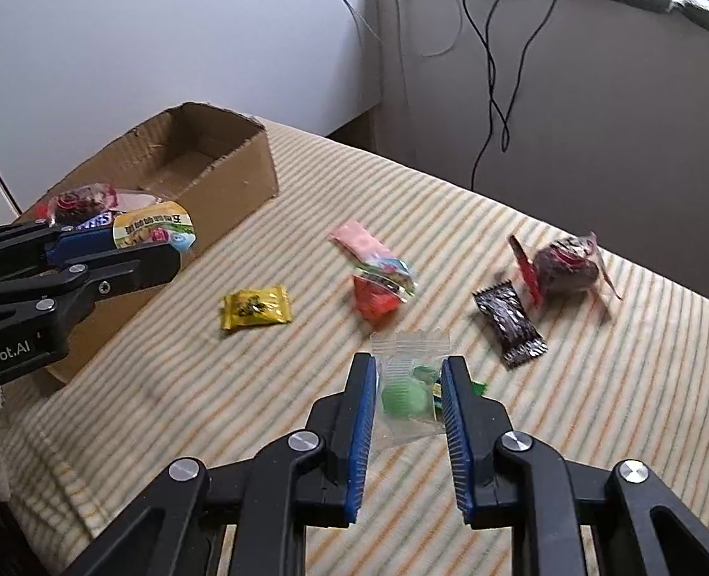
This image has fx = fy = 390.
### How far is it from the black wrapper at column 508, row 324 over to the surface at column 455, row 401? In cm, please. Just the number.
13.7

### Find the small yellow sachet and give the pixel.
column 256, row 307

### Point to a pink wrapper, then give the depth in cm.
column 360, row 240, 27.9 centimetres

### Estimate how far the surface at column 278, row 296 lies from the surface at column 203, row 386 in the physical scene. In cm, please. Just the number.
7.8

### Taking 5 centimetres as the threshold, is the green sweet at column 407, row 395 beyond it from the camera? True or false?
True.

